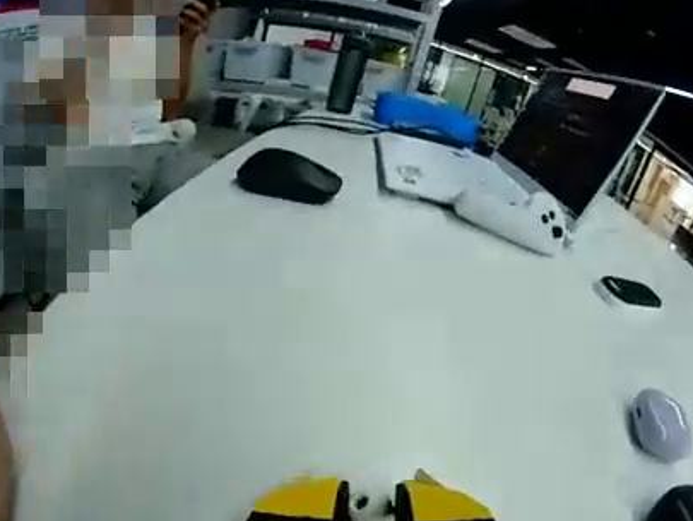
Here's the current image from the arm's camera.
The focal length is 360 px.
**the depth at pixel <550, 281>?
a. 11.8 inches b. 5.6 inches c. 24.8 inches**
a

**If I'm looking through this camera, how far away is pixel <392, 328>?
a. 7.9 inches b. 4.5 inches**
a

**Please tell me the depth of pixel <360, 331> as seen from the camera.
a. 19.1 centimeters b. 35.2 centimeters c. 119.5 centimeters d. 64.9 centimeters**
a

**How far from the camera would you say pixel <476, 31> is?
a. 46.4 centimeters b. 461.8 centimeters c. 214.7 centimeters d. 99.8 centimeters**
b

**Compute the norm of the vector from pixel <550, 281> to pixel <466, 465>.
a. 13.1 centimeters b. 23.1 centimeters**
b

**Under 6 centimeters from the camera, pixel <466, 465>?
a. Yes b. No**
b

